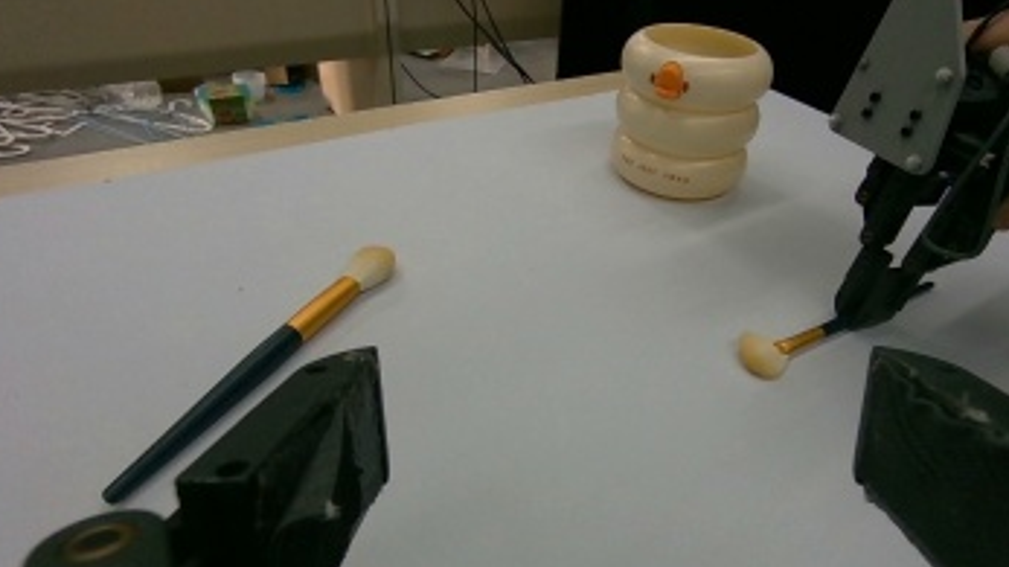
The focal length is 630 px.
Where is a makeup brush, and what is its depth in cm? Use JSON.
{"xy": [370, 268], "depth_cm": 33.9}
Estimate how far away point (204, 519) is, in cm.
6.5
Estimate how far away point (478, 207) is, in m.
0.424
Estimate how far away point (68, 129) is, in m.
1.853
